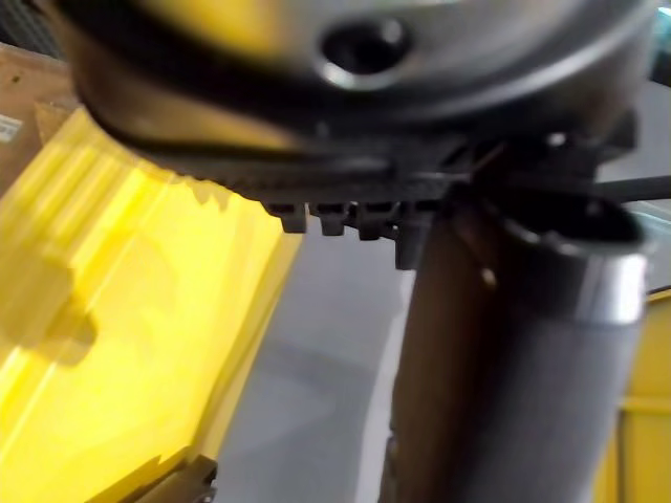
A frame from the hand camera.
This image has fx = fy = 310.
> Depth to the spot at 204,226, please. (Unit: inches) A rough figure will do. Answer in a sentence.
Relative to the camera, the spot at 204,226 sits at a depth of 8in.
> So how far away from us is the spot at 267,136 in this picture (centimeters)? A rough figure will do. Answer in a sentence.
Along the camera's viewing axis, the spot at 267,136 is 5cm out.
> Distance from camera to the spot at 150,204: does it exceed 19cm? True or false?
False
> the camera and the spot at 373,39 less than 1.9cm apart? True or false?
False
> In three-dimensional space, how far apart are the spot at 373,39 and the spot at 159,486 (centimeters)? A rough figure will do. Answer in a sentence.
The 3D distance between the spot at 373,39 and the spot at 159,486 comes to 30cm.
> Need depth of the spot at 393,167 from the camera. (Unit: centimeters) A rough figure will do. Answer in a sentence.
The camera sees the spot at 393,167 at a depth of 5cm.
